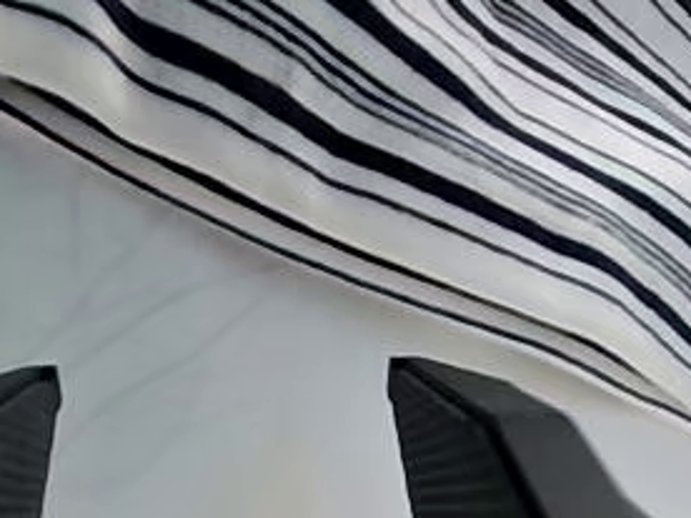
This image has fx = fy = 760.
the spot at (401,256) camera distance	151 mm
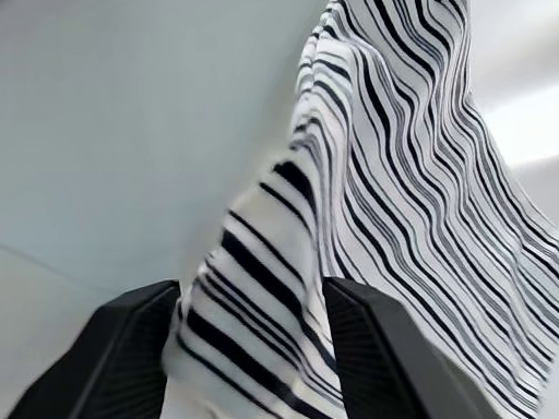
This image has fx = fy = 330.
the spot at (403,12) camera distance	185 mm
